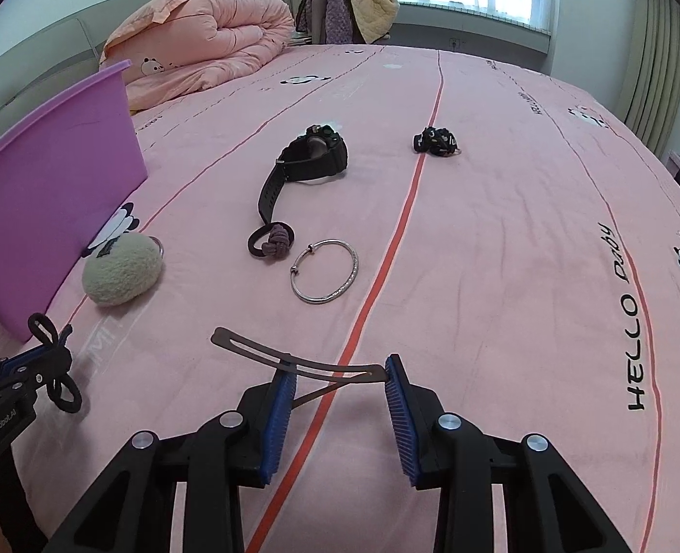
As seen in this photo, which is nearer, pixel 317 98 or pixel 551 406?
pixel 551 406

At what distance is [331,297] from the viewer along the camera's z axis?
0.625 feet

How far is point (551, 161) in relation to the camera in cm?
31.0

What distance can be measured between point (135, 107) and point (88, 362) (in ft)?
3.45

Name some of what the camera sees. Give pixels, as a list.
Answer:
- metal hair clip (299, 360)

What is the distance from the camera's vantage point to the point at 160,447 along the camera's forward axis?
6.1 cm

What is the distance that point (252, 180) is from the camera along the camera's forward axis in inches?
11.79

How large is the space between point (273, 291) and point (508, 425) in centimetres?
16.8

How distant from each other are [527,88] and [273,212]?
0.89m

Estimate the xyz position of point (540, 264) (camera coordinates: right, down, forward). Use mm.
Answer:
(157, -12, 195)

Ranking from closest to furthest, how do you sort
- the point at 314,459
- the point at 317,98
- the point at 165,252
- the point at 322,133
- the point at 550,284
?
1. the point at 314,459
2. the point at 550,284
3. the point at 165,252
4. the point at 322,133
5. the point at 317,98

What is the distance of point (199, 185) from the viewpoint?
1.014 feet

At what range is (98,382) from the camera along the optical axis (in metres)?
0.15

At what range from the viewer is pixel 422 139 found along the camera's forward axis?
31.4 centimetres

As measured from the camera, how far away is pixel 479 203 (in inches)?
9.81

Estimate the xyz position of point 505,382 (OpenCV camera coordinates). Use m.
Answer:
(0.094, 0.059, 0.142)

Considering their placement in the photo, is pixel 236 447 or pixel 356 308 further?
pixel 356 308
